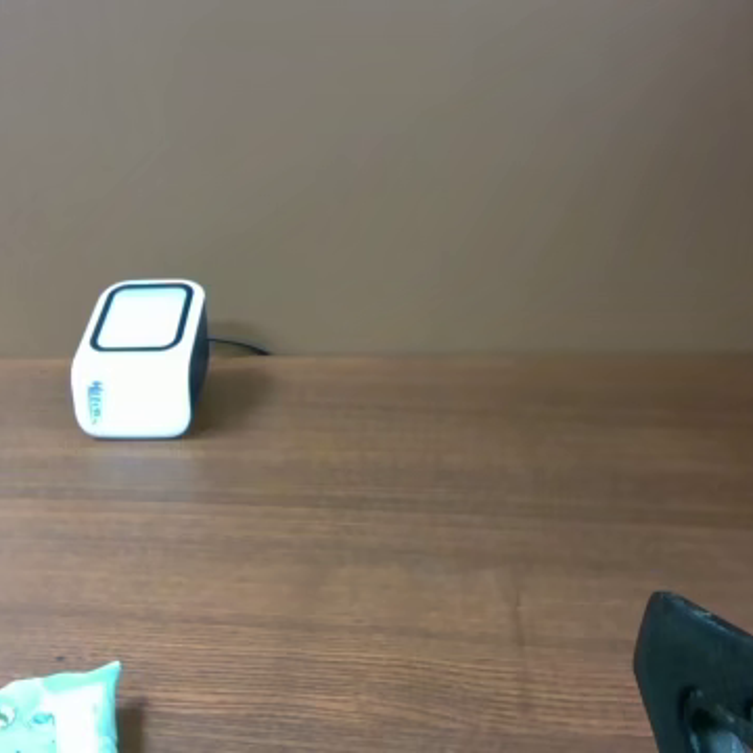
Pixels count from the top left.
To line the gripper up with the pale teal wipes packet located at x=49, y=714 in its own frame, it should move 0.10 m to the left and 0.16 m down.
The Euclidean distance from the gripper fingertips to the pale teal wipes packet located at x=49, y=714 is 0.23 m.
